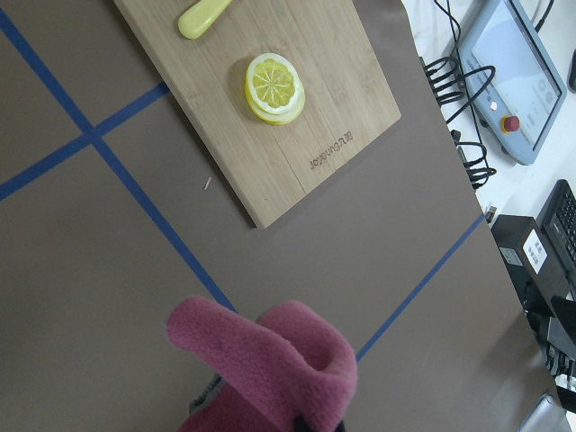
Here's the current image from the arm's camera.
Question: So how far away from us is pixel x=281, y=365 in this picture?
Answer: 13.5 cm

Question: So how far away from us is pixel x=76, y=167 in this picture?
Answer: 35.7 cm

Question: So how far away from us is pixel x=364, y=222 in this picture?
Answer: 52.8 cm

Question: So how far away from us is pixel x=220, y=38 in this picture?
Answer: 39.8 cm

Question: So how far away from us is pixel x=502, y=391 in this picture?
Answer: 71.7 cm

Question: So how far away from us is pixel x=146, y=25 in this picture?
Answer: 36.3 cm

